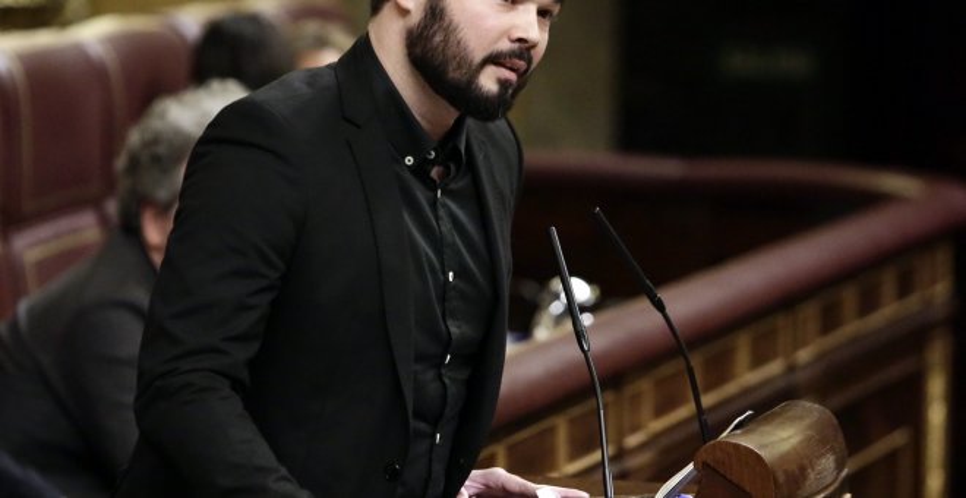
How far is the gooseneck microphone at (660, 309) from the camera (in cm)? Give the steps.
Edges: (600, 207), (710, 439)
Real size across the line of sight ≈ 32.3 cm
Size in the image = sqrt((710 - 600)^2 + (439 - 207)^2) = 257 px
Focal length ≈ 6540 px
Distance = focal length * real size / size in the image = 6540 * 32.3 / 257 = 822.0 cm
